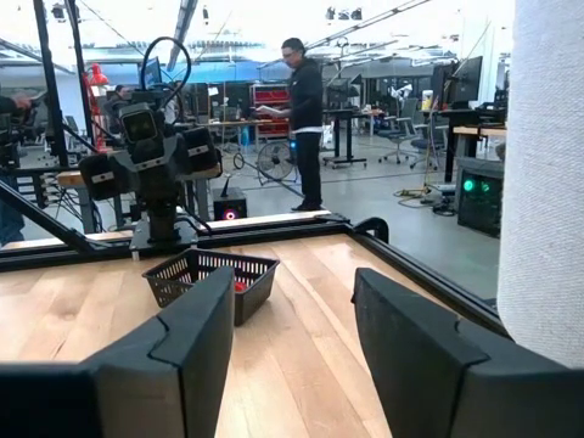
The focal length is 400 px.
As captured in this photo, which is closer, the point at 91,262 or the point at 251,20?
the point at 91,262

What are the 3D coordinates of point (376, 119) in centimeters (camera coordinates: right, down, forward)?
(112.5, -133.6, 543.5)

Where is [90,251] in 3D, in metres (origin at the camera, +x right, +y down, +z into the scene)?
(-0.371, 0.060, 0.700)

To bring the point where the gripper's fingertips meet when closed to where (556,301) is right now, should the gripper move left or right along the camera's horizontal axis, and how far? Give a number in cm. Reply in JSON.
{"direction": "right", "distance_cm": 8.5}

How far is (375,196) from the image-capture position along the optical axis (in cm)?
470.5

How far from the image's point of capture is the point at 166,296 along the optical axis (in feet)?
1.71

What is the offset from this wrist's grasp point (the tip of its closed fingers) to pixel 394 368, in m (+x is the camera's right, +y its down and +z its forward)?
(0.019, 0.012, -0.026)

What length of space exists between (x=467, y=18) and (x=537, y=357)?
16.063 ft

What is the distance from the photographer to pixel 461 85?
11.959 feet

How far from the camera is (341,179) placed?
5.52 meters

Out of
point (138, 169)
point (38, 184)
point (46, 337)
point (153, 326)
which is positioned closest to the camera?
point (153, 326)

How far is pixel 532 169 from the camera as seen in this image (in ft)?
0.46

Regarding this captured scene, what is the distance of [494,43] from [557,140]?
4358 mm

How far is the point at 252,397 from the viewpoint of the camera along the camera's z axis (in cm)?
36.6

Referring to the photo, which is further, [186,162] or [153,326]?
[186,162]

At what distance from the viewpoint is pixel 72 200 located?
1.96 meters

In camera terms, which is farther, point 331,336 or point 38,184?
point 38,184

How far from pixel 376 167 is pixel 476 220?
2.10 meters

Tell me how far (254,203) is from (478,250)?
1.95 meters

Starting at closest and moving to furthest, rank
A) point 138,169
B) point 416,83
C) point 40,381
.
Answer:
point 40,381, point 138,169, point 416,83

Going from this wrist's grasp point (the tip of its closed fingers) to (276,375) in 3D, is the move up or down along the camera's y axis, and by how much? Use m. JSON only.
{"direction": "down", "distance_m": 0.138}

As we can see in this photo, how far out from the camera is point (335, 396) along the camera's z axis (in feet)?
1.20

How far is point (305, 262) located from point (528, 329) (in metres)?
0.54

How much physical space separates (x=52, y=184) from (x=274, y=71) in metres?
3.46

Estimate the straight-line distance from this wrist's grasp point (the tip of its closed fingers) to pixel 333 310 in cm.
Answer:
42.4

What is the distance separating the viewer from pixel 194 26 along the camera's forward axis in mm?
4409

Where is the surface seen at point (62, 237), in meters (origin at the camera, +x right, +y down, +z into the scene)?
(-0.415, 0.034, 0.682)
